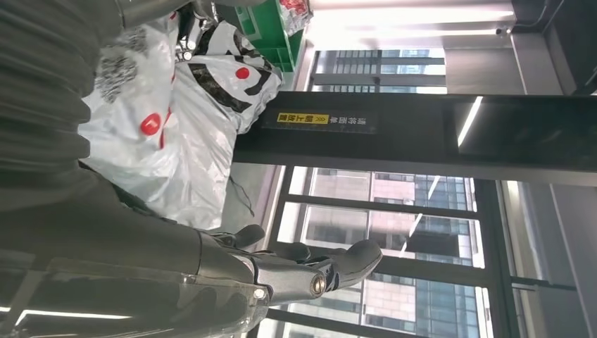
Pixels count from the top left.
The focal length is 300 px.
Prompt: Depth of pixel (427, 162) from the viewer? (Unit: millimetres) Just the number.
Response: 440

